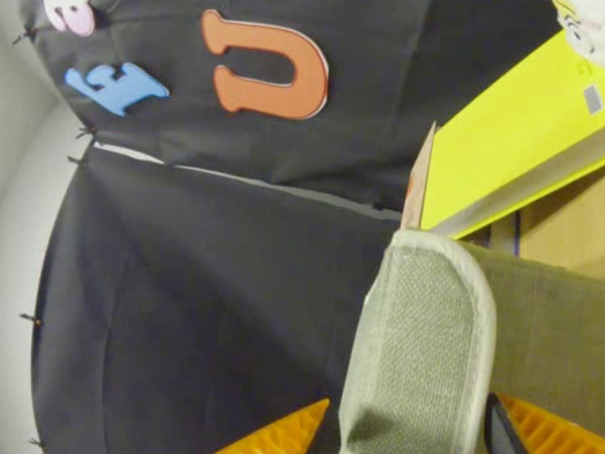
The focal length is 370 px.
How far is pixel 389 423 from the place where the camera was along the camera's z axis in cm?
10.9

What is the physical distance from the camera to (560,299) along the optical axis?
0.136 metres

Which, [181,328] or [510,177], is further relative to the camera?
[181,328]

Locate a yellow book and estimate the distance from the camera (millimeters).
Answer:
(527, 136), 274 millimeters

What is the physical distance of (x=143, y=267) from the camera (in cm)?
113.3

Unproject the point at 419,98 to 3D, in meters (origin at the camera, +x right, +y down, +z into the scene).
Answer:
(0.200, -0.274, 0.622)

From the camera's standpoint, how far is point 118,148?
1.311 metres

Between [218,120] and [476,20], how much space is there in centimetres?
69.8

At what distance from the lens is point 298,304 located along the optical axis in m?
1.010

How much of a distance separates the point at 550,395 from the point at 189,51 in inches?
34.69

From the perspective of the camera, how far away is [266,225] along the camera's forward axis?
108.1 cm

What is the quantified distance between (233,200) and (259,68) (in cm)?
51.2

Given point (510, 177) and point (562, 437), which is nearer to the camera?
point (562, 437)

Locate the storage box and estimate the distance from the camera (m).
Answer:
(584, 350), 0.128 m

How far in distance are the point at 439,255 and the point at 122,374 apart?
127.7 centimetres

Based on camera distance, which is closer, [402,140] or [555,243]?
[555,243]

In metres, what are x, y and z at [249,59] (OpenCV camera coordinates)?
(-0.131, -0.385, 0.686)

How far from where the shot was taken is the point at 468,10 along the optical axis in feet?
1.329

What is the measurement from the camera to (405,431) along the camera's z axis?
0.346 feet
